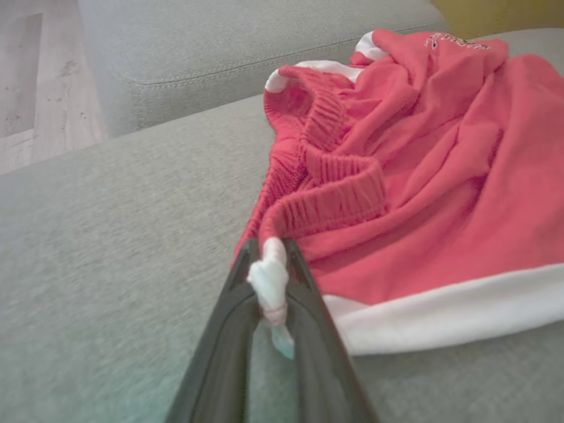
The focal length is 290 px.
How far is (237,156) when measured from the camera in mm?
171

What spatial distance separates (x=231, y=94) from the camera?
348 mm

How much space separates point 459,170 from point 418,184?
0.020 metres

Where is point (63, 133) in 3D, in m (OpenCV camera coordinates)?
(-0.627, -0.227, 0.791)

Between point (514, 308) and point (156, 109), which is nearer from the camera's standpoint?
point (514, 308)

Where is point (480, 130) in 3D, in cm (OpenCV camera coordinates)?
(9.8, -4.0, 14.5)

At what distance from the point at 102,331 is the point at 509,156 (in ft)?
0.620

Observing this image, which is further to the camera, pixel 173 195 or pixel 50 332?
pixel 173 195

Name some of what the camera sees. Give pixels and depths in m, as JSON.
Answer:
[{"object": "garment", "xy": [450, 176], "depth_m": 0.126}]

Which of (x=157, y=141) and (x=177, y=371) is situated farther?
(x=157, y=141)

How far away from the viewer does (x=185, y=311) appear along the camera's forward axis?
105 mm

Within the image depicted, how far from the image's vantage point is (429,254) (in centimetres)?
11.3

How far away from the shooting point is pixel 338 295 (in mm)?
101

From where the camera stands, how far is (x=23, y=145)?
2.472 feet

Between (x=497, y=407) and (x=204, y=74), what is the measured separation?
0.367 m

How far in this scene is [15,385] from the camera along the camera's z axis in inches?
3.43

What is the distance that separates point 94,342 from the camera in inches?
3.83

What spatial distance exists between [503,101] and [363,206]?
4.75 inches
